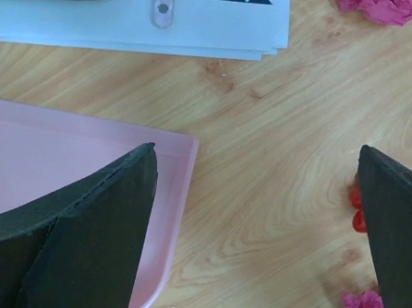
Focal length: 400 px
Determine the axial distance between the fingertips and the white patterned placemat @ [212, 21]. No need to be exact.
About 140 mm
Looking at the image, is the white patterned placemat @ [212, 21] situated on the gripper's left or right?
Left
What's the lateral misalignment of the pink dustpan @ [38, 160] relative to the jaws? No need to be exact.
Left: 147 mm
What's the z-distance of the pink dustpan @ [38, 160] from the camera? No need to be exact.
About 265 mm
